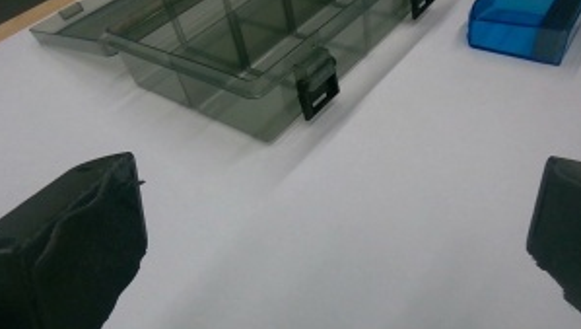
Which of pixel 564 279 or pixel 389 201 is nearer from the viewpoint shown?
pixel 564 279

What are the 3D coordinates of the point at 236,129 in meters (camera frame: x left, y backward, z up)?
(0.031, -0.245, 0.020)

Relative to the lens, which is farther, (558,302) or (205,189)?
(205,189)

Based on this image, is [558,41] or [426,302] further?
[558,41]

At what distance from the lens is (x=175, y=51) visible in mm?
310

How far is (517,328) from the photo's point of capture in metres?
0.140

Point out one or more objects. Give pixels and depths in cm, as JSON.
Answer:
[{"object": "blue box", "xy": [525, 22], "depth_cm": 25.5}, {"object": "case", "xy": [253, 45], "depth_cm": 28.1}]

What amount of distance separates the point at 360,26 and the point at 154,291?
184 mm

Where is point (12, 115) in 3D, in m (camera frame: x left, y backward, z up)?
(0.191, -0.299, 0.033)

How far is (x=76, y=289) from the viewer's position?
2.82 inches

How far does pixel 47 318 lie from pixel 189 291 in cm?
11.4

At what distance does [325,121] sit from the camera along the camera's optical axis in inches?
9.31

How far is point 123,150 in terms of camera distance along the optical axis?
25.0cm

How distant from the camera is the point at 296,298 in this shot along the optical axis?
16.4 centimetres

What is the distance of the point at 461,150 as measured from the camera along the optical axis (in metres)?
0.204

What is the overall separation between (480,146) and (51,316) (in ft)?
0.630

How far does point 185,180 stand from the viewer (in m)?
0.223

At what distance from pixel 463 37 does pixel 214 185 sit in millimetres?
184
